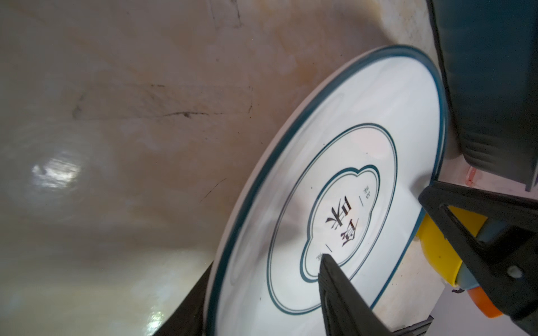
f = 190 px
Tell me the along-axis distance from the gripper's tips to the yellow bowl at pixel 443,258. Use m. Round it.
~0.09 metres.

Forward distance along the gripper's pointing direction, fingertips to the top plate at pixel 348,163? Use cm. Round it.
~4 centimetres.

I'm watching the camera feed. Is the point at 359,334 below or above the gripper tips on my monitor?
Below.

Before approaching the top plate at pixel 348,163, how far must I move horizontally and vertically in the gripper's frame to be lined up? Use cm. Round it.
5 centimetres right; 3 centimetres up.

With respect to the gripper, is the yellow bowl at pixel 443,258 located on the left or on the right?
Right.

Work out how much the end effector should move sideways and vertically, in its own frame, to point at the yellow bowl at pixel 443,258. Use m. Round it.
0.21 metres right; 0.11 metres down.

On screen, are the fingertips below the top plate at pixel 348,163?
Yes.

